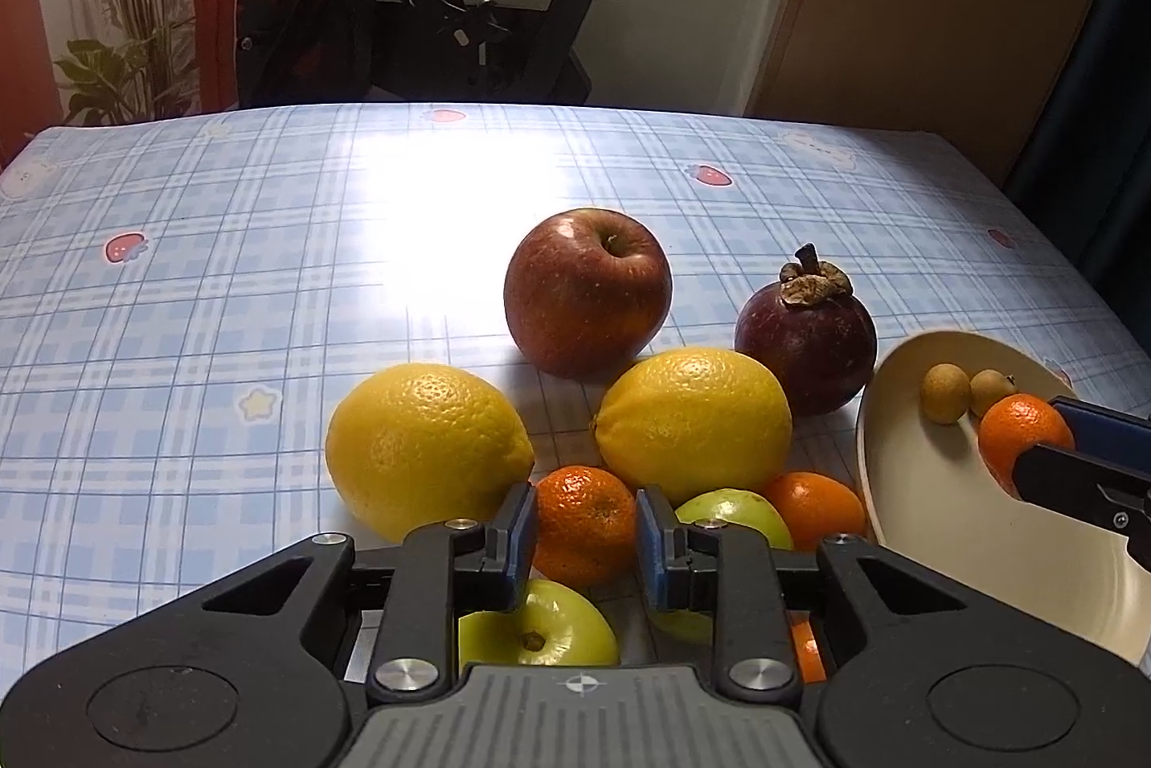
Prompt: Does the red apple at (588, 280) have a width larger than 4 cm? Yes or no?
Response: Yes

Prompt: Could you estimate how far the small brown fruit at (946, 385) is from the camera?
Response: 23.8 cm

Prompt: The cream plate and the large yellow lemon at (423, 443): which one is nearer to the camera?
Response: The large yellow lemon

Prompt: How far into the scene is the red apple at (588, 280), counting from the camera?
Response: 19.8 cm

